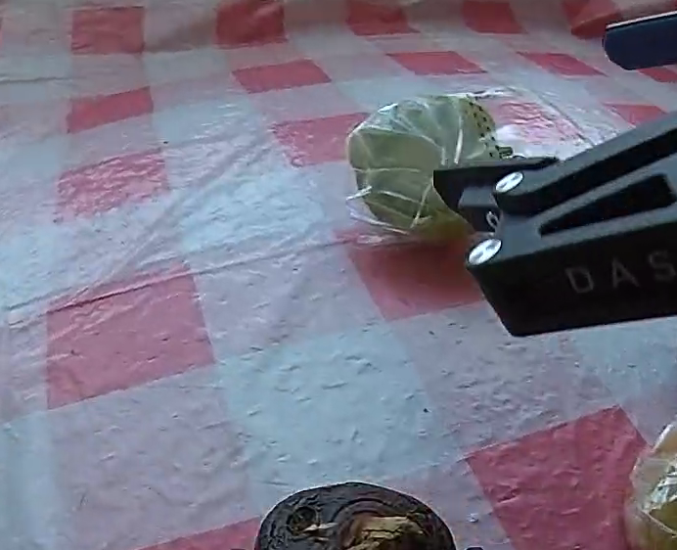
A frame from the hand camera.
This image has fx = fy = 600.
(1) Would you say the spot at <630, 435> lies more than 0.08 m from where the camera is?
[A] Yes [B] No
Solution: [A]
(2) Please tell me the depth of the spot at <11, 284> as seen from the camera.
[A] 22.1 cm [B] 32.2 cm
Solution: [A]
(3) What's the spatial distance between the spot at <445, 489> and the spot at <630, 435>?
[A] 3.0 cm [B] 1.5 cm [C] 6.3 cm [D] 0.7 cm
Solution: [C]
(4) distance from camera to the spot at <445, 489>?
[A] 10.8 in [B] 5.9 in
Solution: [B]
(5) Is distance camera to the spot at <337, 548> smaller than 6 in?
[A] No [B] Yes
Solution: [B]
